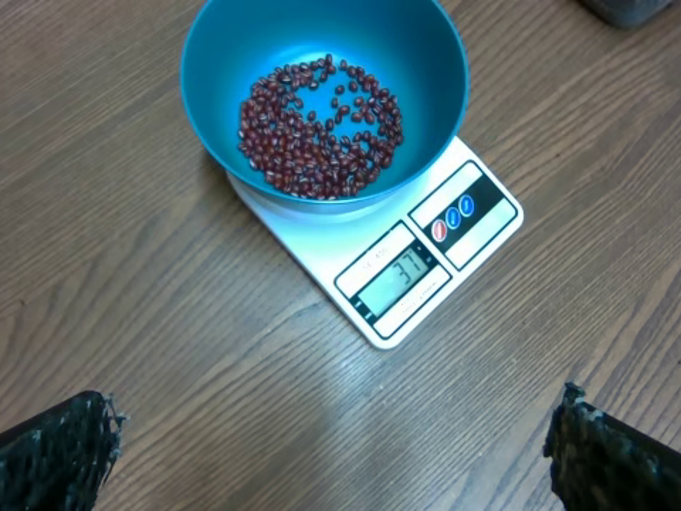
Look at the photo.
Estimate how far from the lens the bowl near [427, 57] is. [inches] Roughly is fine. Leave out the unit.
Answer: 12
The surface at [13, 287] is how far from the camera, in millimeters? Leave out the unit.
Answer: 324
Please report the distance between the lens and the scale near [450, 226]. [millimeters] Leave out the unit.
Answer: 334
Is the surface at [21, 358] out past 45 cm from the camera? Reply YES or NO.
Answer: NO
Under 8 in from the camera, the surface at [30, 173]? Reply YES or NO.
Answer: NO
